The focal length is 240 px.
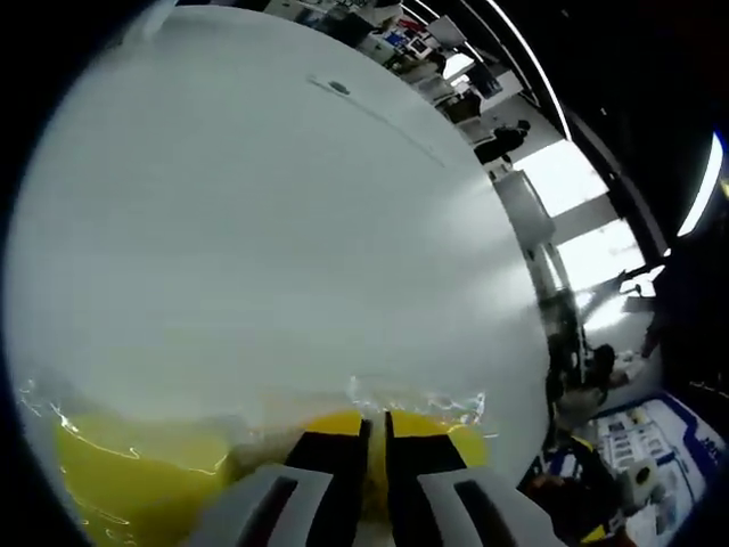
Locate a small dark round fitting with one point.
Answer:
(338, 87)

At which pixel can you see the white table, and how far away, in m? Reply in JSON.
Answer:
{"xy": [262, 194], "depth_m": 0.132}

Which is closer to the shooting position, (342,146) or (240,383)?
(240,383)

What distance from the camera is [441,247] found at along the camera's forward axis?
0.26m

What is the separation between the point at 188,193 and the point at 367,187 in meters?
0.15

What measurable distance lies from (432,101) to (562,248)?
3463 millimetres

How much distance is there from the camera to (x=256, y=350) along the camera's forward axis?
4.15 inches

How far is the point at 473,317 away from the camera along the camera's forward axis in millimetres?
264

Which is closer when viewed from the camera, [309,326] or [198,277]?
[198,277]

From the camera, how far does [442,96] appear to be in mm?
1904

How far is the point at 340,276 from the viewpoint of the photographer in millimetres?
155

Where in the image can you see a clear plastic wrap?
[416,401]

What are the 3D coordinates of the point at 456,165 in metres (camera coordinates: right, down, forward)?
(0.181, -0.306, 0.473)

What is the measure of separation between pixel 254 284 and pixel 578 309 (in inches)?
33.75

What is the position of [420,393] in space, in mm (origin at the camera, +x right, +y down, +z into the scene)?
(33, 71, 170)

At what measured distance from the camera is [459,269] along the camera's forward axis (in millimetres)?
278

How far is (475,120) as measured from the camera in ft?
6.77

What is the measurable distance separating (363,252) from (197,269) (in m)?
0.12

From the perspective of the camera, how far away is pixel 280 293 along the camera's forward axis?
0.405ft

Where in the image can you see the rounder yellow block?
(456, 433)

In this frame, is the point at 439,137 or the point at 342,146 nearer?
the point at 342,146
